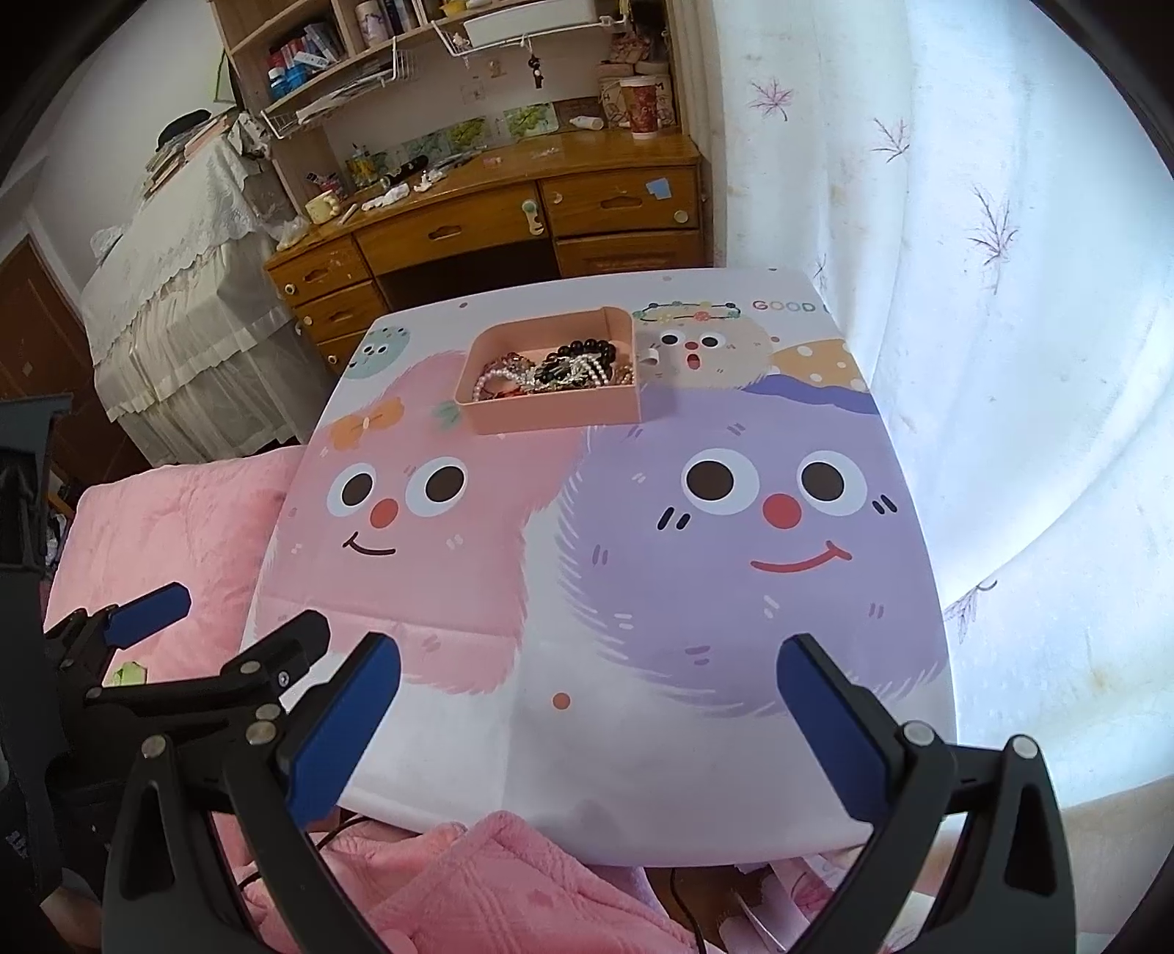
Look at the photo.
Q: Give me the width of the box at (536, 336), please. Reply in plain English.
A: I'd put it at 186 millimeters.
Q: For the box at (536, 336) and the pink cloth at (523, 889), whose distance to the camera is larger? Reply in plain English.
A: The box lies farther out.
